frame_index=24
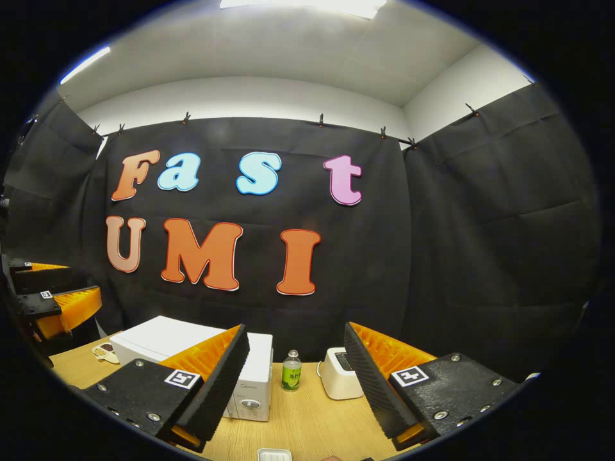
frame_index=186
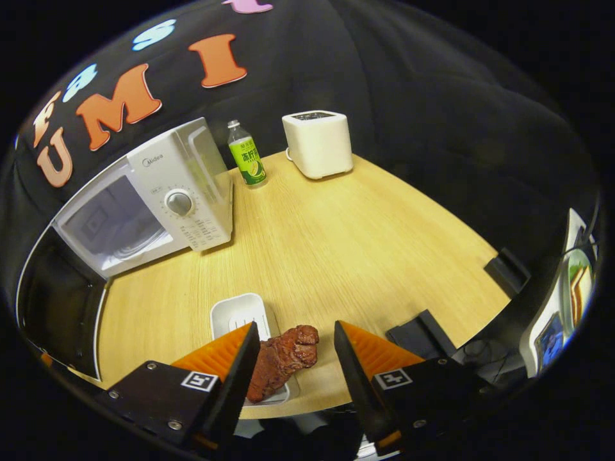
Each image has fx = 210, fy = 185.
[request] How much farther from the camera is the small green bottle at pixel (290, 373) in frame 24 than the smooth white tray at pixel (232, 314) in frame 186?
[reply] 0.245 m
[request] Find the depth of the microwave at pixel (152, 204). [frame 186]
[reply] 0.231 m
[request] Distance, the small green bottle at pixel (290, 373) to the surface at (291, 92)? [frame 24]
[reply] 2.102 m
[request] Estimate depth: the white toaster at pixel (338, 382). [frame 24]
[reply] 0.399 m
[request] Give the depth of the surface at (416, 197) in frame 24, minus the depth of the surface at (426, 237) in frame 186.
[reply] 0.681 m
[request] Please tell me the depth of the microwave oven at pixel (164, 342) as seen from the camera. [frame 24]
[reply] 0.342 m
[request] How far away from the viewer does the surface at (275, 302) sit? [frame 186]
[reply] 0.234 m
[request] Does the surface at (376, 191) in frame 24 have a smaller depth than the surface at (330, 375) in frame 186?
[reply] no
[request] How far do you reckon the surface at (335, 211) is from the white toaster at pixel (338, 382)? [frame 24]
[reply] 0.709 m
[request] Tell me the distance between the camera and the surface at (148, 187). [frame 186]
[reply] 0.213 m
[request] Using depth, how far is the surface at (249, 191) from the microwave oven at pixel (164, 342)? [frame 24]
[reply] 0.686 m
